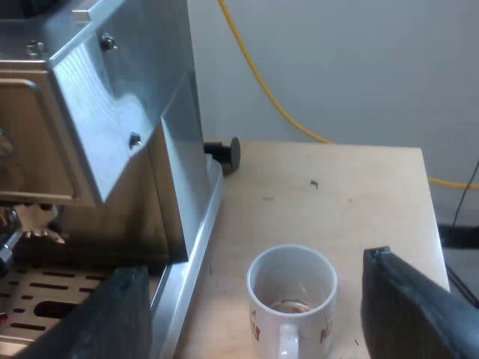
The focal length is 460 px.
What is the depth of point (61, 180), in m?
0.29
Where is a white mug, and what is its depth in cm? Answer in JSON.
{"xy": [293, 258], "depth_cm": 45.8}
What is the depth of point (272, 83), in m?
1.22
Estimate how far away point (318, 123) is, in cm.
129.0
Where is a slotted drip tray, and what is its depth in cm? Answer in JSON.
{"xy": [45, 295], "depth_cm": 46.9}
